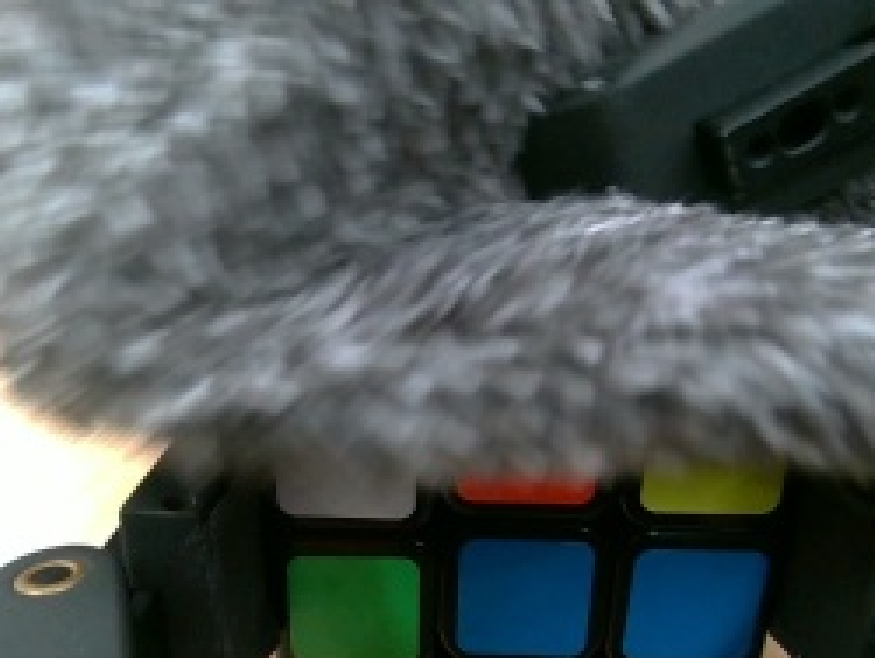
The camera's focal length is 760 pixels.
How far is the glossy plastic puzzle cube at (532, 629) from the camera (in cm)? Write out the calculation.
Physical size ≈ 5.9 cm
Edges: (286, 634), (765, 626)
Size in the image = sqrt((765 - 286)^2 + (634 - 626)^2) = 479 px
Depth = focal length * physical size / size in the image = 760 * 5.9 / 479 = 9.4 cm
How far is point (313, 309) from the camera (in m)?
0.080
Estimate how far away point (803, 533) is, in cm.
8.6
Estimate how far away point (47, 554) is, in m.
0.075
